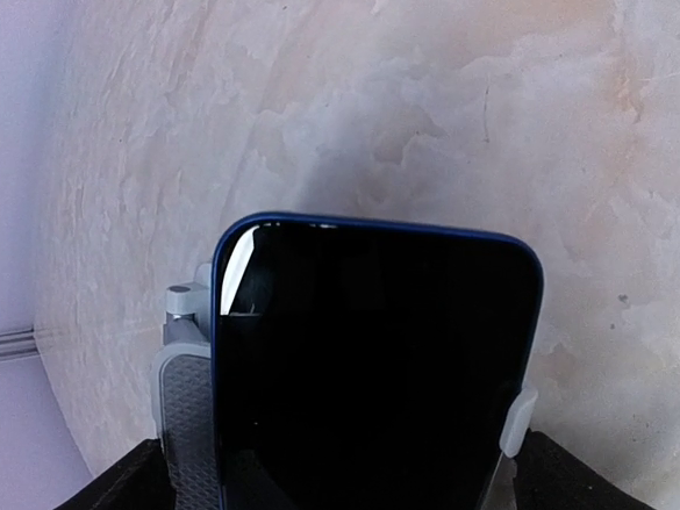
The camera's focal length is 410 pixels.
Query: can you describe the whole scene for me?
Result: a dark, glossy phone-like device with a blue rim sits in a grey clamp-style holder near the bottom of the view. behind it is a pale surface with a marble-like pattern, and a plain lavender-grey area shows at the left. black gripper parts poke in at the bottom corners.
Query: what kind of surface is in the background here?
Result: it's a pale, marble-looking surface with pinkish-beige patches.
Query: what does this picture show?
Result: a close view of a black-screened, blue-rimmed device held in a grey mount over a marble-patterned surface.
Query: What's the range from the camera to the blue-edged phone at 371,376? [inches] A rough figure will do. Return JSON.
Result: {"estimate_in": 3}
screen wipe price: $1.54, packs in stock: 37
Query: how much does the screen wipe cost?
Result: $1.54
